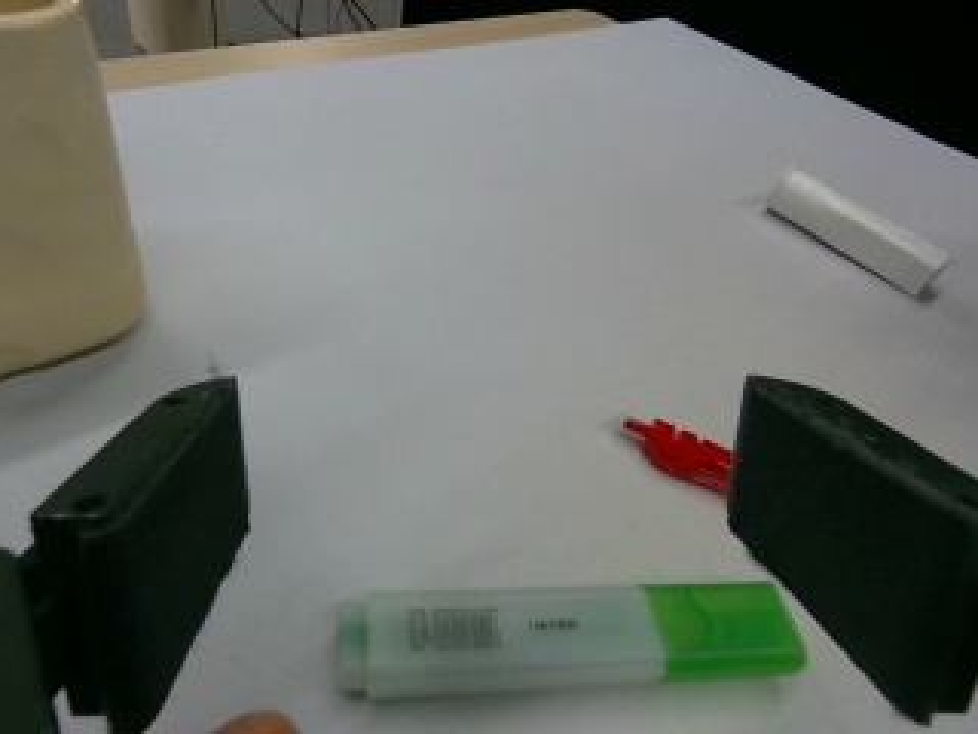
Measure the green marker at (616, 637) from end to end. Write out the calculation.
Actual span ≈ 12.1 cm
Edge pixels: (339, 648), (794, 630)
Span in pixels = √((794 - 339)² + (648 - 630)²) = 455 px
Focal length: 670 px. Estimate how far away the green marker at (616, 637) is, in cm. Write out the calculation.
Distance from the camera = focal length · actual span / span in pixels = 670 · 12.1 / 455 = 17.8 cm
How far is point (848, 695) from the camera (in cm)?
18.1
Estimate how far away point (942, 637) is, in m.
0.066
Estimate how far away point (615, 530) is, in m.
0.210
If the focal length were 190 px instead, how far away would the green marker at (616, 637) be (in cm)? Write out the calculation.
Distance from the camera = focal length · actual span / span in pixels = 190 · 12.1 / 455 = 5.1 cm
